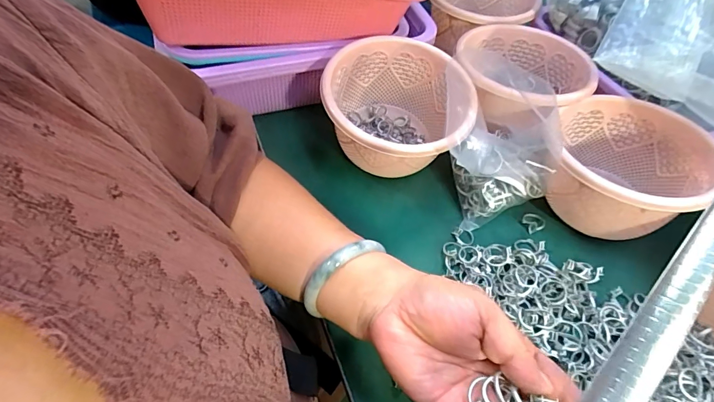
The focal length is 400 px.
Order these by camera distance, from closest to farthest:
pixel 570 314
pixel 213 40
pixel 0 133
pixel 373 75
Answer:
pixel 0 133
pixel 570 314
pixel 213 40
pixel 373 75

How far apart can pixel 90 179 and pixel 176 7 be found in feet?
0.801

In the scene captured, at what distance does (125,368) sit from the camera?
5.03 inches

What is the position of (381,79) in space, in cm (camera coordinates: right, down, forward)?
(2.8, -13.7, 45.3)

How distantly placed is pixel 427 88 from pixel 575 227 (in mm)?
211

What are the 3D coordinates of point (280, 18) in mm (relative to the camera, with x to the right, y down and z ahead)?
(-73, -175, 383)

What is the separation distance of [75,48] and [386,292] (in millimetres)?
204

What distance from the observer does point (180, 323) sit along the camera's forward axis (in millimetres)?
163

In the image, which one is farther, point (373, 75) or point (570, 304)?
point (373, 75)

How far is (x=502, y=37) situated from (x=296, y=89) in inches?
10.30

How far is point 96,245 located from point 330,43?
331mm

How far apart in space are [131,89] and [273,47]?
21.5 centimetres

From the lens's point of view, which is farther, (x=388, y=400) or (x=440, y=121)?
(x=440, y=121)

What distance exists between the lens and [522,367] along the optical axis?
0.699 feet

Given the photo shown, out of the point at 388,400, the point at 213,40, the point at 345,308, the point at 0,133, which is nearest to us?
the point at 0,133

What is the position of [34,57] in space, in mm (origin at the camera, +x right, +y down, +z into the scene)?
(-133, -59, 164)

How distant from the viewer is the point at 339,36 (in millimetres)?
424

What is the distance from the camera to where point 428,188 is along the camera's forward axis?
430 mm

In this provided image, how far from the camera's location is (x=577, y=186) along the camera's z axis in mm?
354

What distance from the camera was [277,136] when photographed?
461 mm

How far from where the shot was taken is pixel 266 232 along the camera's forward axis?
27.7 cm

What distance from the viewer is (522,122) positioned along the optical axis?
41.8cm

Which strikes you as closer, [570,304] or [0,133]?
[0,133]
